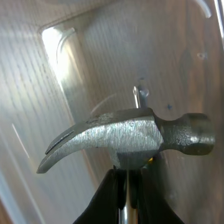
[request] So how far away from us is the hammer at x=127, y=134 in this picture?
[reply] Depth: 8.1 centimetres.
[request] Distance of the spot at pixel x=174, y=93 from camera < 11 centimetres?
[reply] No
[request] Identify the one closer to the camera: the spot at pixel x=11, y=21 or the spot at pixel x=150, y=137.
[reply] The spot at pixel x=150, y=137 is closer to the camera.
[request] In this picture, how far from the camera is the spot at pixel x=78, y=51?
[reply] Looks like 19.5 centimetres.
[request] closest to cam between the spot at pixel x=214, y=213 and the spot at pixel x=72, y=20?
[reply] That's the spot at pixel x=72, y=20.
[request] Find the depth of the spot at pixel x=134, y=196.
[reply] I'd say 7.1 centimetres.
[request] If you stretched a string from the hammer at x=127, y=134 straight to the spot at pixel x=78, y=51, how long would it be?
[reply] Roughly 13.8 centimetres.
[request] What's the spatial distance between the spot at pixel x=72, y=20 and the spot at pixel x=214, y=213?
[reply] That's roughly 25.3 centimetres.
